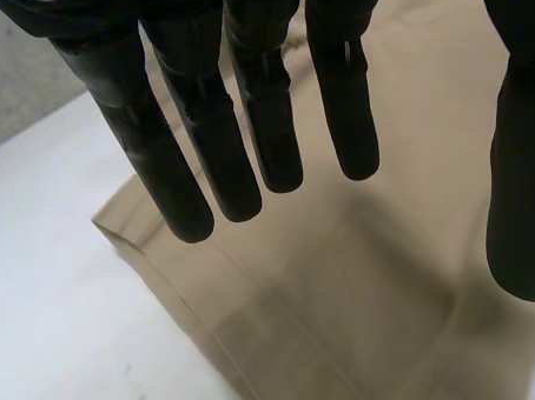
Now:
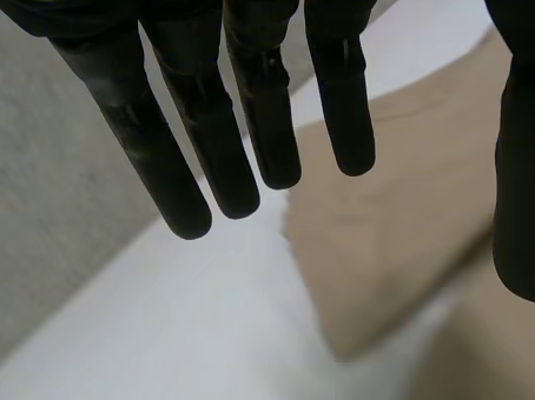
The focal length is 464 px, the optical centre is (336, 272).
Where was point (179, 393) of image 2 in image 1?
[62, 239]
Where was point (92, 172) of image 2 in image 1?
[10, 27]
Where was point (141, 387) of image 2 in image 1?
[28, 234]
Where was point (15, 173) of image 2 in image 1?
out of view
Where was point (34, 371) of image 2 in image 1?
out of view
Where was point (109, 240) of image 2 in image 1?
[23, 107]
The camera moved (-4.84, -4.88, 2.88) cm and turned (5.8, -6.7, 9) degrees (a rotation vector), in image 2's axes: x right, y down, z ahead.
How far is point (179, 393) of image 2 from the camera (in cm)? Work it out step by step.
Same point in image 1: (62, 239)
Lens distortion: small
Corrected for the turn = (62, 239) rotated by (-5.8, 6.7, -9) degrees = (132, 323)
Shift in y = 323 - 393 = -70 px
Pixels from centre = 323 - 272 = 51 px
Depth = (focal length * move down - pixels from centre * move ahead) / shift = (464 * (-4.88) - 51 * 2.88) / (-70) = (-2264.32 - 146.88) / (-70) = -2411.2 / (-70) = 34.4 cm
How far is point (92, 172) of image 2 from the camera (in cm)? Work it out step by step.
Same point in image 1: (10, 27)
Lens distortion: small
Corrected for the turn = (10, 27) rotated by (-5.8, 6.7, -9) degrees = (69, 142)
Shift in y = 142 - 172 = -30 px
Pixels from centre = 142 - 272 = -130 px
Depth = (focal length * move down - pixels from centre * move ahead) / shift = (464 * (-4.88) - (-130) * 2.88) / (-30) = (-2264.32 - (-374.4)) / (-30) = -1889.92 / (-30) = 63.0 cm
